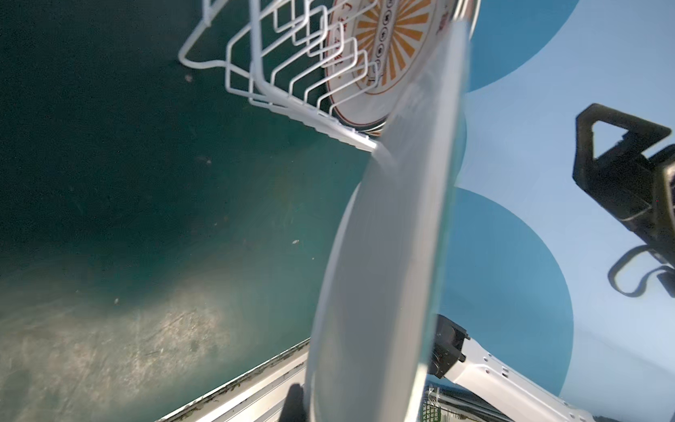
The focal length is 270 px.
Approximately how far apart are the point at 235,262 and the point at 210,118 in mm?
124

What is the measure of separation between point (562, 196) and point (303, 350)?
653mm

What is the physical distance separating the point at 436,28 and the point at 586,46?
1.934 ft

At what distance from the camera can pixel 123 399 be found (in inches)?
6.82

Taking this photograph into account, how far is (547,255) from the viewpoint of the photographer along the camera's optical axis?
2.174 feet

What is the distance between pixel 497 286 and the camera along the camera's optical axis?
70.9 centimetres

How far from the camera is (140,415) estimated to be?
182 mm

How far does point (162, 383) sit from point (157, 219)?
4.88 inches

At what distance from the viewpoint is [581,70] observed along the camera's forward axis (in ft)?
2.119

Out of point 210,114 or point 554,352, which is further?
point 554,352

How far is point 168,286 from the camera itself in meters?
0.202

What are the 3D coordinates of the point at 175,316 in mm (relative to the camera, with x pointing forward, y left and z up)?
(206, 135, -81)

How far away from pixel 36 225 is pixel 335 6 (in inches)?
13.49

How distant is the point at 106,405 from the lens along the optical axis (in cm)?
16.4

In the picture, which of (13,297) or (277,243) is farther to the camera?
(277,243)

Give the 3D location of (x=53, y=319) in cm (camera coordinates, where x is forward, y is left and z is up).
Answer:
(14.4, 17.3, -6.0)

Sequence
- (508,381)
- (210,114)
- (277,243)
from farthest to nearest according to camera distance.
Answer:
(508,381) → (277,243) → (210,114)

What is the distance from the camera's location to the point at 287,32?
0.308m

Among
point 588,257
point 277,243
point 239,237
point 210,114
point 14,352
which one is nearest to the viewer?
point 14,352

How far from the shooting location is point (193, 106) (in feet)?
0.726

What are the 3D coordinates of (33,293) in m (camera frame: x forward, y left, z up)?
(0.138, 0.177, -0.044)

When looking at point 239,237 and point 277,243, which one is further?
point 277,243

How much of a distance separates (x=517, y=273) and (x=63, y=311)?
81.6 centimetres
